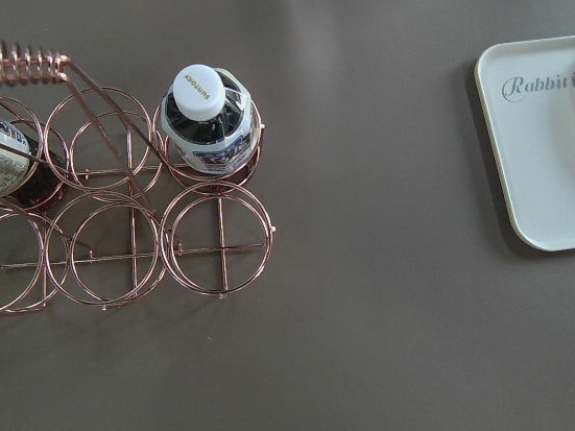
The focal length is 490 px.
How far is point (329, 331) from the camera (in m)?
0.46
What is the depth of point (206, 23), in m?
0.54
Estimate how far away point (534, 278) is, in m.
0.47
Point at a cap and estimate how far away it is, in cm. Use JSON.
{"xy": [197, 89], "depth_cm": 29.3}
